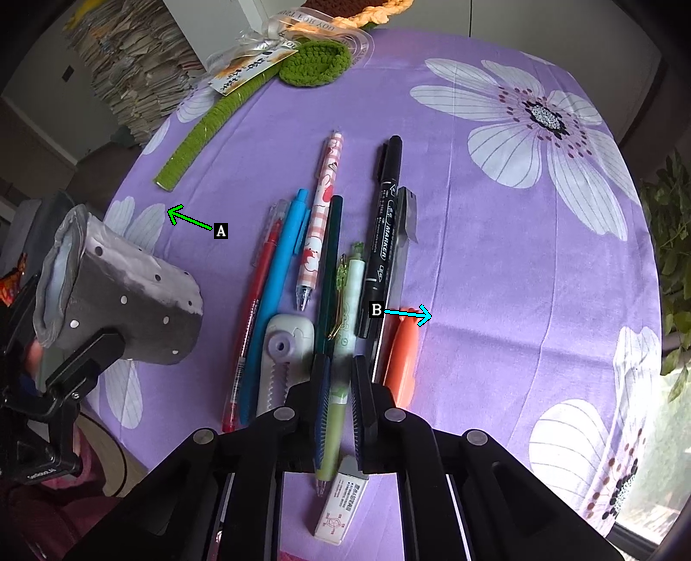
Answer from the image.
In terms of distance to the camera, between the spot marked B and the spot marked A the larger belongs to the spot marked A.
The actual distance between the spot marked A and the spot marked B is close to 223mm.
